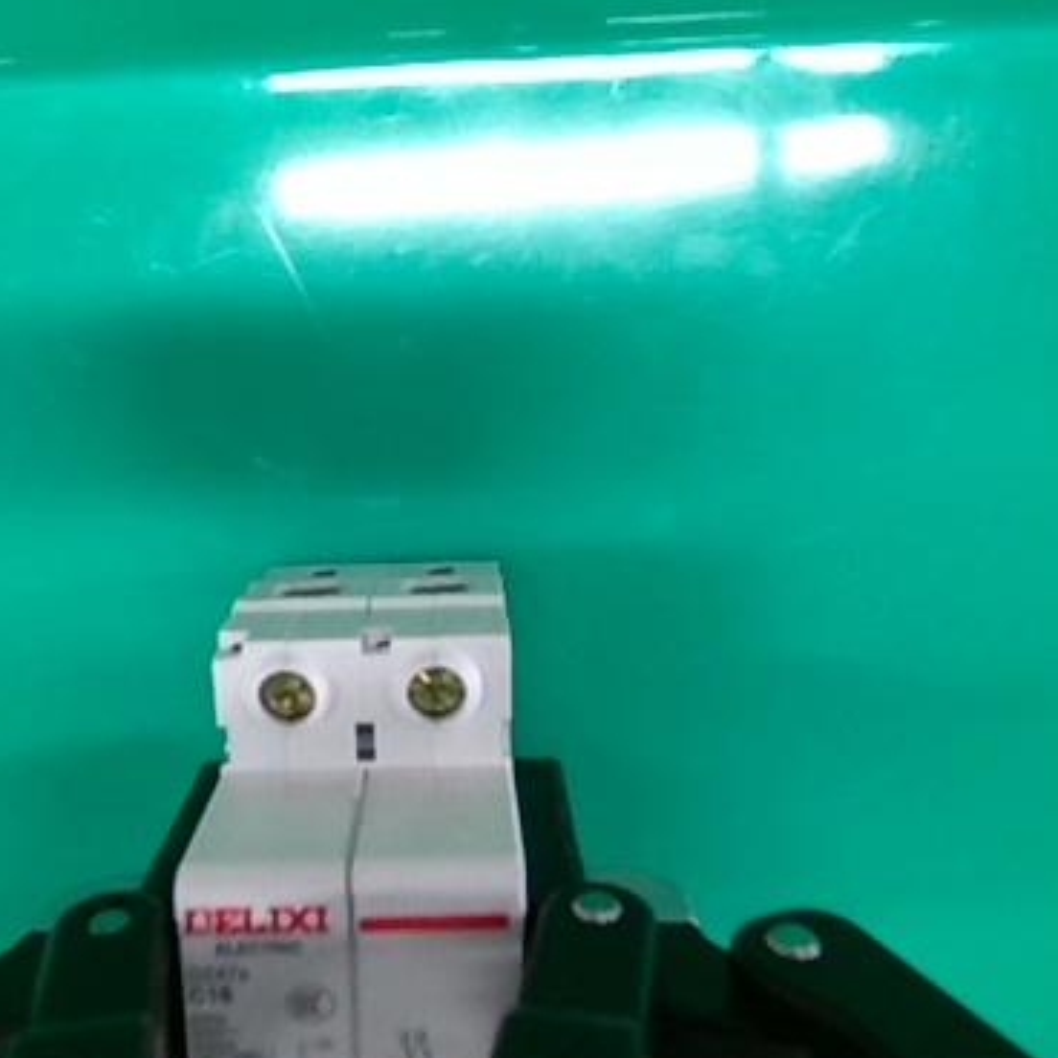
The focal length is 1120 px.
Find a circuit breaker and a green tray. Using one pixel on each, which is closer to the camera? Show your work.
Circuit breaker: at (352, 886), depth ≈ 11.4 cm
Green tray: at (786, 217), depth ≈ 16.5 cm
Comparison: 11.4 < 16.5
Closer to the camera: circuit breaker
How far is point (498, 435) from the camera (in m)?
0.17
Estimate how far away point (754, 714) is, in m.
0.18
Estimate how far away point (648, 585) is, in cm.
17.3
